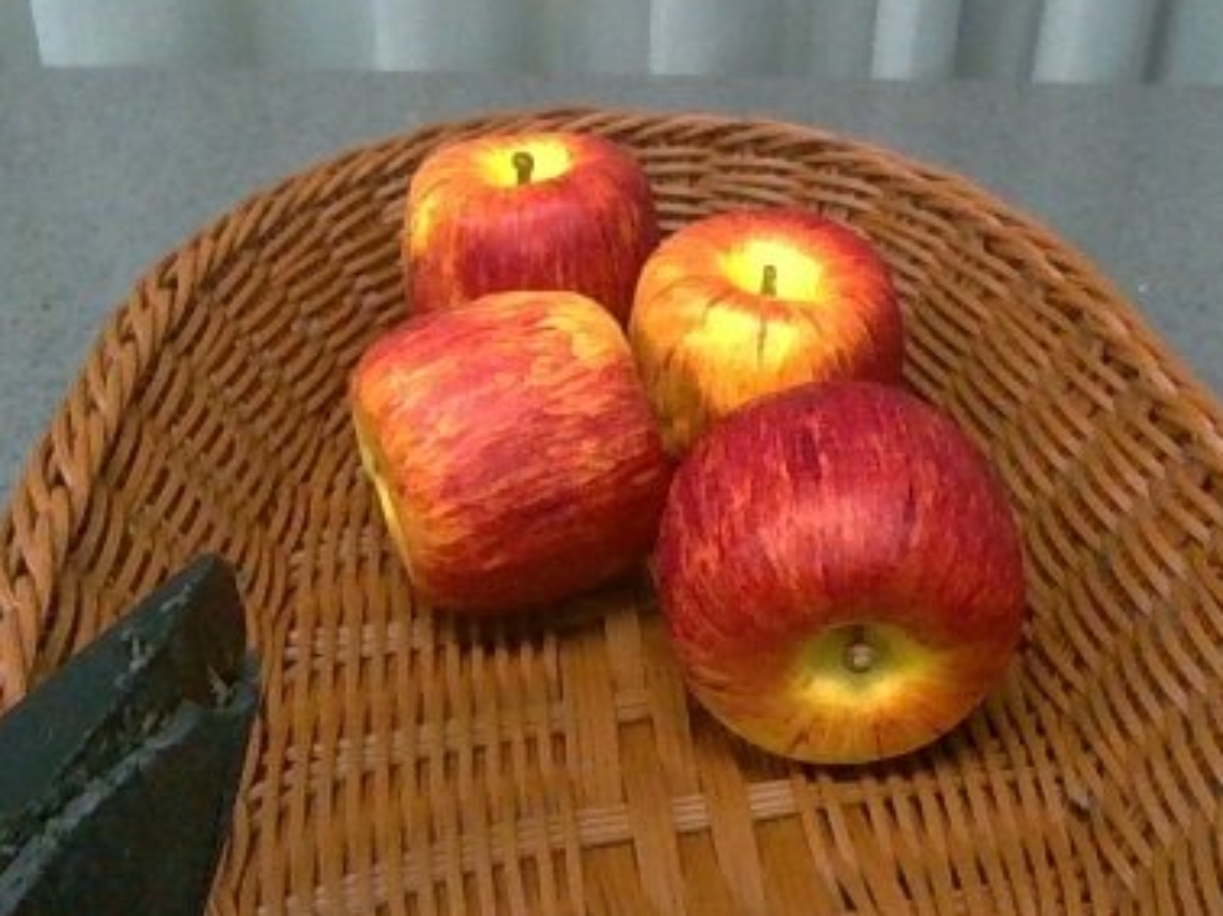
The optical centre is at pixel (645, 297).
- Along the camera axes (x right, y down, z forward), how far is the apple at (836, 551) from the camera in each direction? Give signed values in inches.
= (1.3, 1.7, 8.7)
